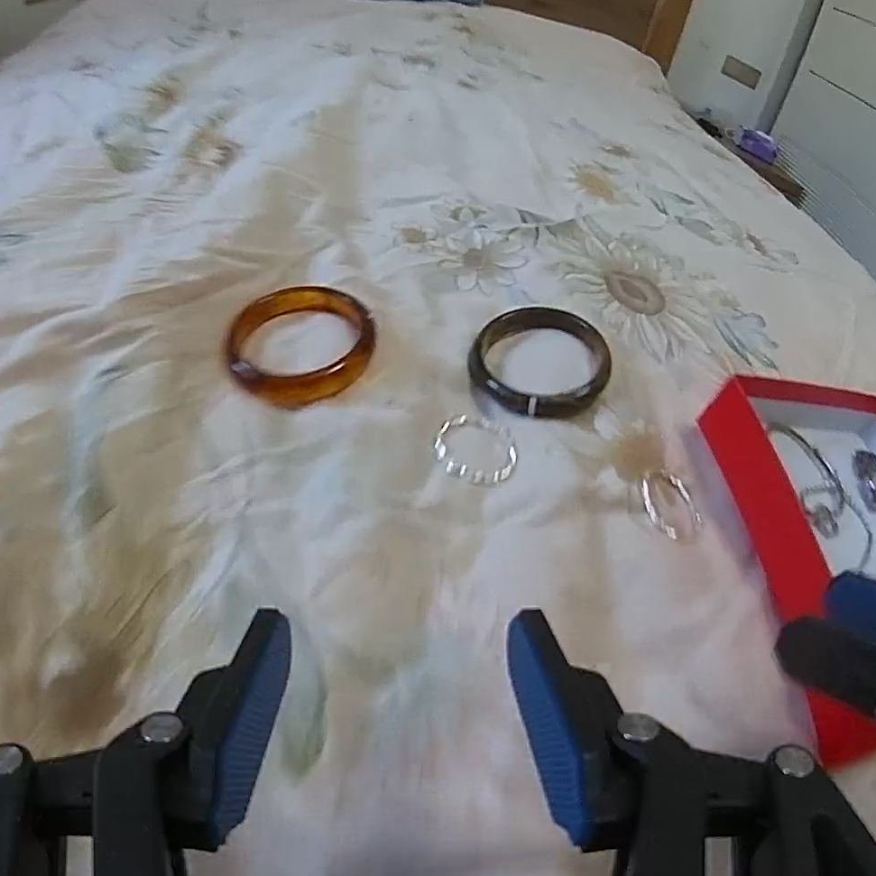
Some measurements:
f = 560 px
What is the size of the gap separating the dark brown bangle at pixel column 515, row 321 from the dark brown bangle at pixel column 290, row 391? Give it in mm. 53 mm.
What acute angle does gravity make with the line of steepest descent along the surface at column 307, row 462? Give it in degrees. 90°.
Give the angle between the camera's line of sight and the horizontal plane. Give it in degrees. 50°.
